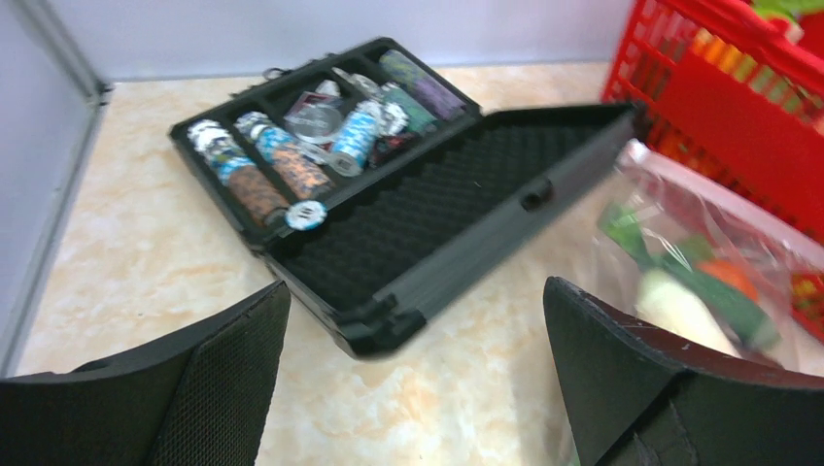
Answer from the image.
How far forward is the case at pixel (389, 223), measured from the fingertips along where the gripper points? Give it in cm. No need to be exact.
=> 18 centimetres
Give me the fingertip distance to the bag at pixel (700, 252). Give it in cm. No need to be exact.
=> 36 centimetres
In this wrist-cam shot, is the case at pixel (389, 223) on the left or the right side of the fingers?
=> left
